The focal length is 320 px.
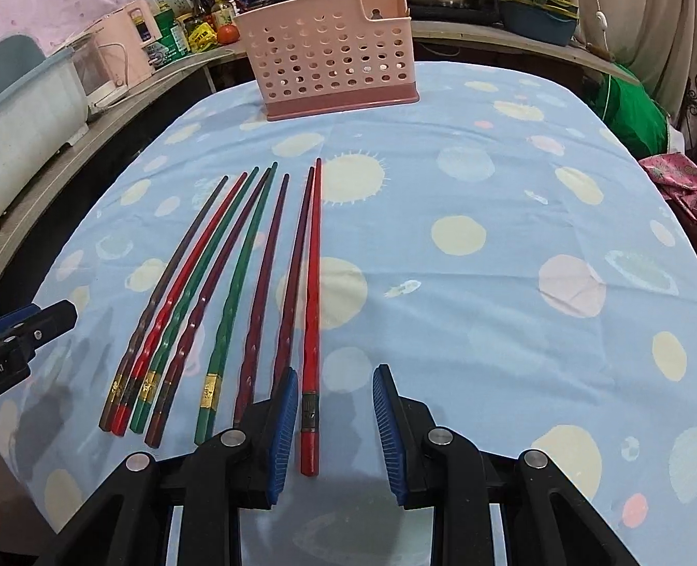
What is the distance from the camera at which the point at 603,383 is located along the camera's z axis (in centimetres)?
12.2

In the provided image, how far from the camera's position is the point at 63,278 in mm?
247

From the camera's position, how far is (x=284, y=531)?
10.8 cm

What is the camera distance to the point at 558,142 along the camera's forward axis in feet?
0.824

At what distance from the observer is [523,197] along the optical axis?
0.206 meters

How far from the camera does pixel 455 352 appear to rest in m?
0.150

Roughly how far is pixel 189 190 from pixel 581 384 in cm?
34.7

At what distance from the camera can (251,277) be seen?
0.652 feet

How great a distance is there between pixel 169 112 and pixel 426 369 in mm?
801

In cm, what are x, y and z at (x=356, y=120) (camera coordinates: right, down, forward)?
(0.9, -17.3, 31.0)

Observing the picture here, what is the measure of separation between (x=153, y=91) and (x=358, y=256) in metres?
0.548

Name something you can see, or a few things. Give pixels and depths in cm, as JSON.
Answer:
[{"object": "holder", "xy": [333, 64], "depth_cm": 29.2}]

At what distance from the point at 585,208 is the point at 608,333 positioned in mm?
109

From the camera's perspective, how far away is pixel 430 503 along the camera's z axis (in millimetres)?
63

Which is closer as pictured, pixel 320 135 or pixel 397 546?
pixel 397 546

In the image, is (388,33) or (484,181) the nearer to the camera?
(484,181)

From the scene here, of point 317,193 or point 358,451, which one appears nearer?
point 358,451

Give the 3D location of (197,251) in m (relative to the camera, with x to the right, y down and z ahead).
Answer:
(-0.113, -0.025, 0.222)
